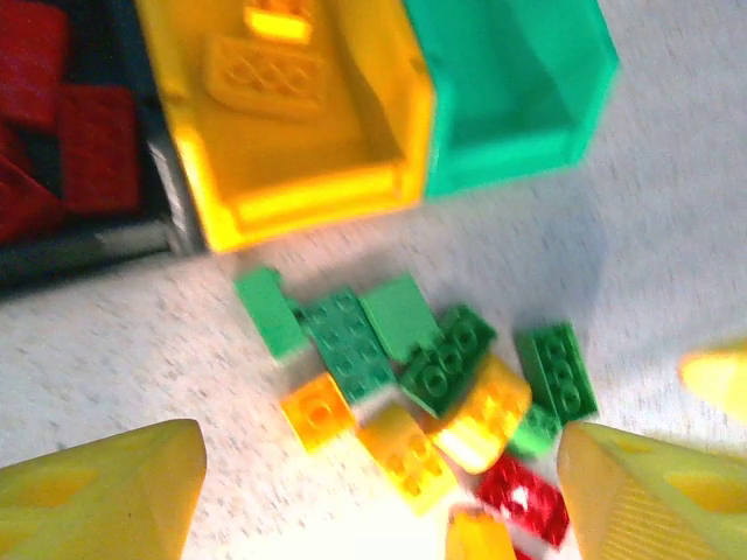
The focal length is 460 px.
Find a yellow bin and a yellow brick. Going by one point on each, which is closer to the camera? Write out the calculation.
Yellow bin: at (297, 133), depth ~ 27.9 cm
Yellow brick: at (318, 413), depth ~ 24.4 cm
Depths: 24.4 < 27.9
Closer: yellow brick
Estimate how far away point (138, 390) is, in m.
0.242
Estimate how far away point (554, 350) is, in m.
0.291
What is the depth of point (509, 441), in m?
0.274
